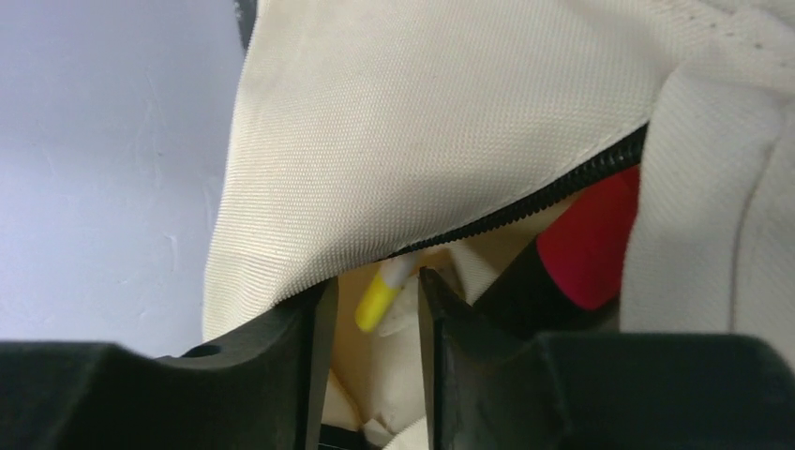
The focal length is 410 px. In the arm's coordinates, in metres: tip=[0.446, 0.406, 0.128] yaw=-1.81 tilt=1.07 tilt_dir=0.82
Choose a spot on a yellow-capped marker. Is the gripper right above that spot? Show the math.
Yellow-capped marker: at (396, 269)
Going straight down, the gripper lands at: (454, 251)
Gap right in the picture ≈ 0.002 m
Gap up in the picture ≈ 0.003 m
Picture right, in the arm's axes = (cos(yaw), sin(yaw)) = (cos(-1.81), sin(-1.81)) = (-0.237, -0.972)
Picture up, in the arm's axes = (-sin(yaw), cos(yaw)) = (0.972, -0.237)
Move = gap right * picture right + gap up * picture up = 0.002 * (-0.237, -0.972) + 0.003 * (0.972, -0.237) = (0.002, -0.003) m
Goal = tip + move = (0.446, 0.406) + (0.002, -0.003) = (0.448, 0.403) m
Length of the move = sqrt(0.002^2 + (-0.003)^2) = 0.004 m
Lined up (within 0.02 m)? 0.004 < 0.02, so yes
